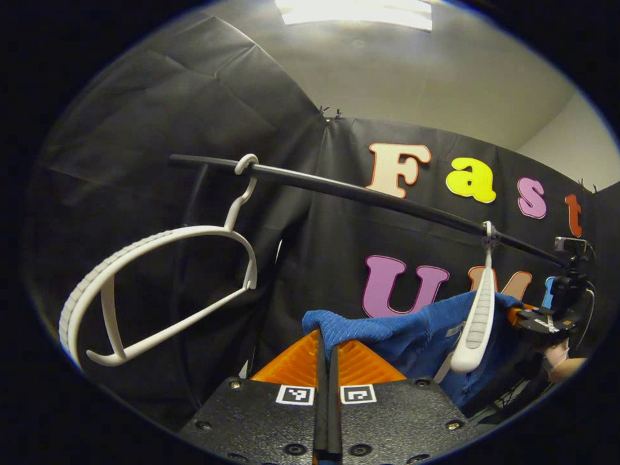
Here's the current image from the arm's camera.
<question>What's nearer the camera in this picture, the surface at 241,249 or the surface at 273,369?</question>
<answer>the surface at 273,369</answer>
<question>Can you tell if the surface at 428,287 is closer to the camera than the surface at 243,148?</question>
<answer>nope</answer>
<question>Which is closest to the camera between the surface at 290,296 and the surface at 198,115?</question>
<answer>the surface at 198,115</answer>
